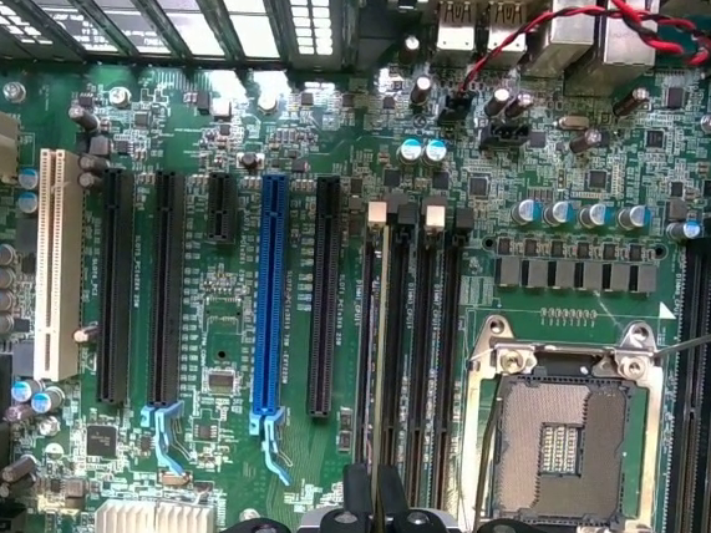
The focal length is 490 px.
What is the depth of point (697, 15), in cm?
17.1
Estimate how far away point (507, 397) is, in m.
0.191
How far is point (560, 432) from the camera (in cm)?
19.1
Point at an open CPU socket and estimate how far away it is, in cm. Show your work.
Pixel: (558, 429)
Edges: (461, 435), (661, 443)
Apparent size = √((661 − 461)² + (443 − 435)²) = 200 px
Physical size ≈ 7.9 cm
Depth = focal length × physical size / apparent size = 490 × 7.9 / 200 = 19.4 cm
